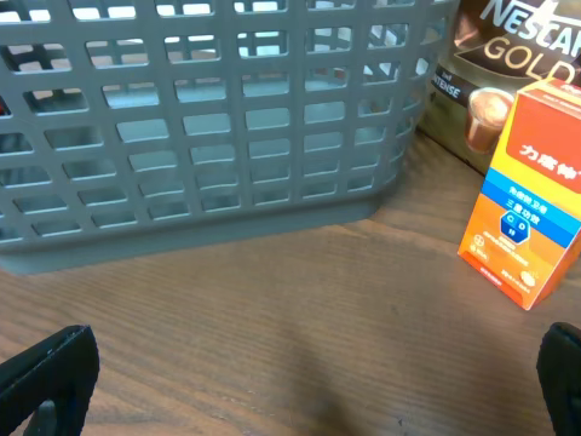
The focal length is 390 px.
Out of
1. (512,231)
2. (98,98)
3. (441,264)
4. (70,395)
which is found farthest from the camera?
(441,264)

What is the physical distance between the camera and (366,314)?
272 mm

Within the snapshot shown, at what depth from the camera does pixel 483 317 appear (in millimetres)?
266

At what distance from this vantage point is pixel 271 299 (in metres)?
0.283

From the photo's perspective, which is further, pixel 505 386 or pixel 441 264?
pixel 441 264

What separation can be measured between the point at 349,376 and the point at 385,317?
1.97 inches

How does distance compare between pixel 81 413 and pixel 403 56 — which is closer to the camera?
pixel 81 413

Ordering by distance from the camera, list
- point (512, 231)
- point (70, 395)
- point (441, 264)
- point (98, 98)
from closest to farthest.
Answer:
point (70, 395) → point (98, 98) → point (512, 231) → point (441, 264)

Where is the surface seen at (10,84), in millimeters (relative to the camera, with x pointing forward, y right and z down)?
(201, -135, -65)

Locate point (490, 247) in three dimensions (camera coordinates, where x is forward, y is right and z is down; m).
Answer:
(0.275, 0.146, 0.022)

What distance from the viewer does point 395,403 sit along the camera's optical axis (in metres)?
0.226

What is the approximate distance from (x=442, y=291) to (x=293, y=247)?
0.394 feet

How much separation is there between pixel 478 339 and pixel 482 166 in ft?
0.655

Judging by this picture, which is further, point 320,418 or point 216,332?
point 216,332

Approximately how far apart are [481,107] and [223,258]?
276mm

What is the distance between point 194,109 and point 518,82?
0.924 ft

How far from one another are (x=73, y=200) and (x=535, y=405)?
311 mm

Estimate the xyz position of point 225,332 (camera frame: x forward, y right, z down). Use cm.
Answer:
(26.6, -4.2, 7.6)

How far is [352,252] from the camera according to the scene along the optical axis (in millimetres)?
316

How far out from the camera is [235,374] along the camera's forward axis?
24.3cm

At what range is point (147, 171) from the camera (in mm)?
256

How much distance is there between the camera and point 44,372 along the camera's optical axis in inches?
3.00

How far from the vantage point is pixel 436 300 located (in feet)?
0.911
